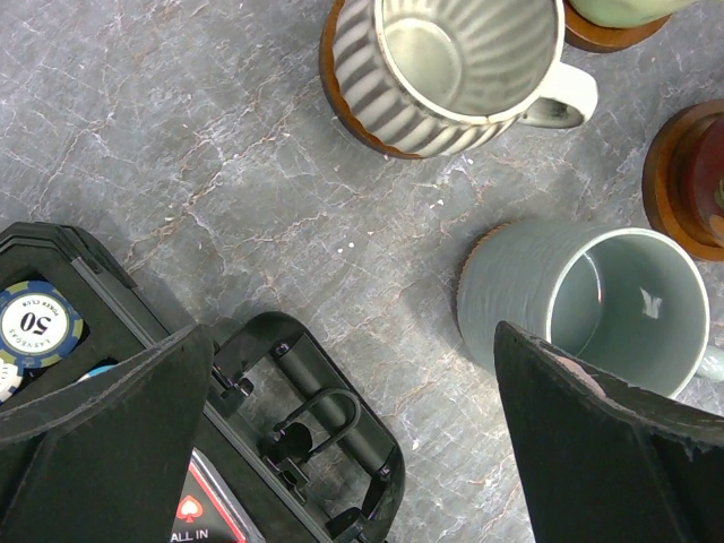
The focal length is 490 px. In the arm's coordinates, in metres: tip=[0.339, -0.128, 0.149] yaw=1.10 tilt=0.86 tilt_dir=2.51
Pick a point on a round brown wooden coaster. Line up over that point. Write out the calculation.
Round brown wooden coaster: pixel (675, 187)
Spot straight below the gripper: (311, 295)
Error right in the image ≈ 0.238 m
Error up in the image ≈ 0.065 m
Image right, in the arm's axes = (cos(yaw), sin(yaw)) = (cos(1.10), sin(1.10)) = (0.454, 0.891)
Image up, in the arm's axes = (-sin(yaw), cos(yaw)) = (-0.891, 0.454)
Move = error right × image right + error up × image up = 0.238 × (0.454, 0.891) + 0.065 × (-0.891, 0.454) = (0.050, 0.242) m
Target = tip + move = (0.339, -0.128) + (0.050, 0.242) = (0.389, 0.114) m
Distance to move = √(0.050² + 0.242²) = 0.247 m
Lined up already (within 0.02 m)? 0.247 ≥ 0.02, so no
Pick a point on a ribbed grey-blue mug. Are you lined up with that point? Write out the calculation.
Ribbed grey-blue mug: pixel (583, 300)
Spot straight below the gripper: (311, 295)
Error right in the image ≈ 0.173 m
Error up in the image ≈ -0.007 m
Image right, in the arm's axes = (cos(yaw), sin(yaw)) = (cos(1.10), sin(1.10)) = (0.454, 0.891)
Image up, in the arm's axes = (-sin(yaw), cos(yaw)) = (-0.891, 0.454)
Move = error right × image right + error up × image up = 0.173 × (0.454, 0.891) + (-0.007) × (-0.891, 0.454) = (0.085, 0.151) m
Target = tip + move = (0.339, -0.128) + (0.085, 0.151) = (0.424, 0.023) m
Distance to move = √(0.085² + 0.151²) = 0.173 m
Lined up (within 0.02 m)? 0.173 ≥ 0.02, so no
